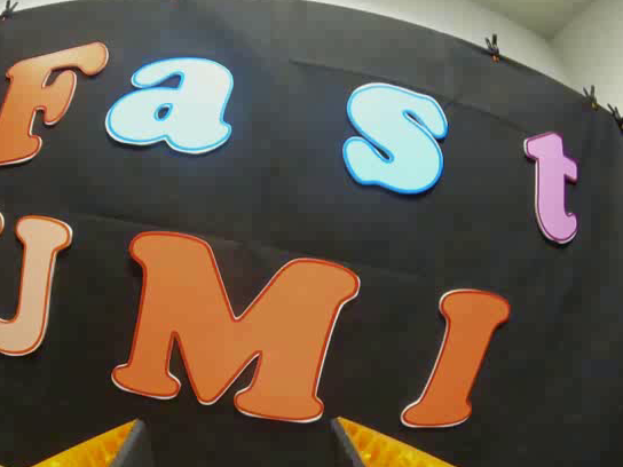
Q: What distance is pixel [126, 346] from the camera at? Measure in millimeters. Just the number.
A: 519
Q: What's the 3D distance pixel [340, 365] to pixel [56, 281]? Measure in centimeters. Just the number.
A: 51.3
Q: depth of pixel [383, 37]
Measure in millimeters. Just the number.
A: 721
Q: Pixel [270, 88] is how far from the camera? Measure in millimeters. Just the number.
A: 644
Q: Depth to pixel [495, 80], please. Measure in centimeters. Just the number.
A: 76.2
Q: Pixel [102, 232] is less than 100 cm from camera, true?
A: Yes.
